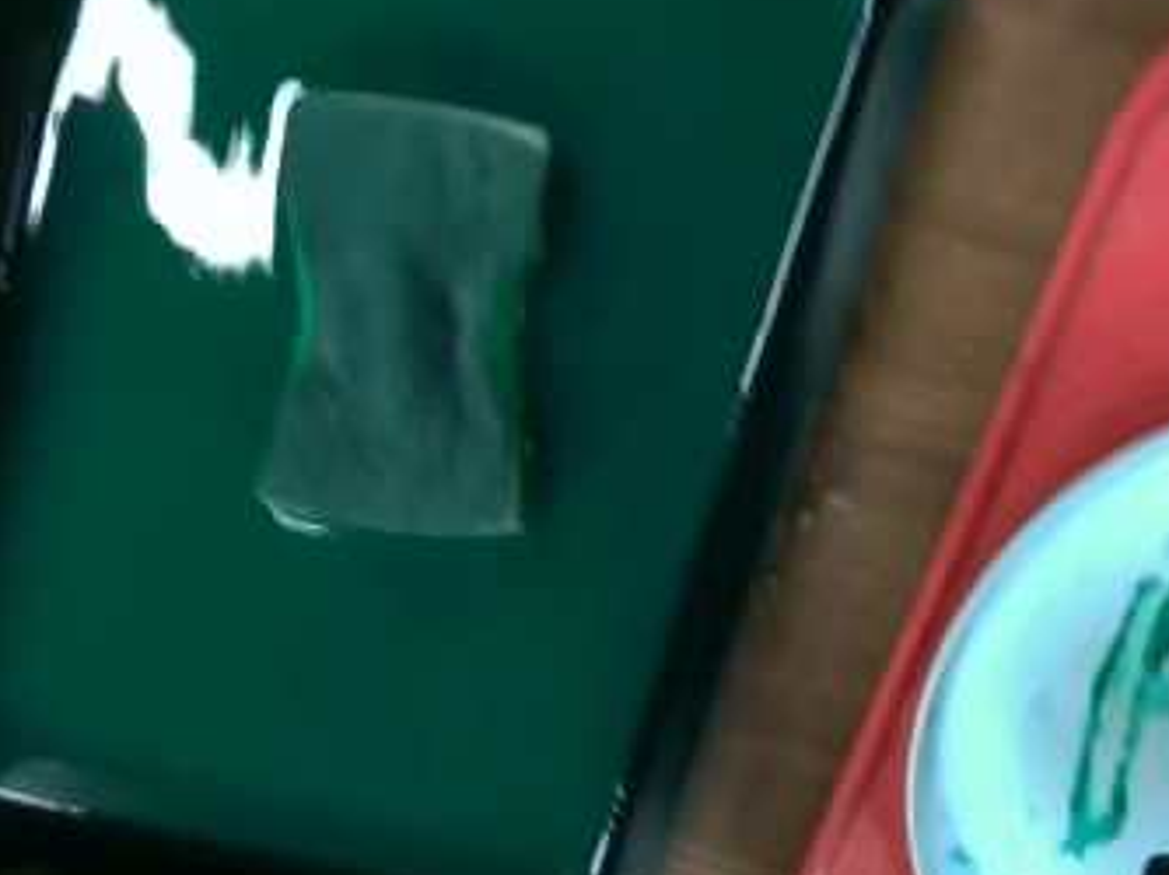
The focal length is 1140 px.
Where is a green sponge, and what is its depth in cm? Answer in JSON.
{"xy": [411, 173], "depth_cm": 23.1}
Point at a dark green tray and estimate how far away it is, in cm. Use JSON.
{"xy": [334, 743], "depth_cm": 28.5}
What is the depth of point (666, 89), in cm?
25.5
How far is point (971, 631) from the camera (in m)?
0.280
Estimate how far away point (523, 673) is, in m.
0.284
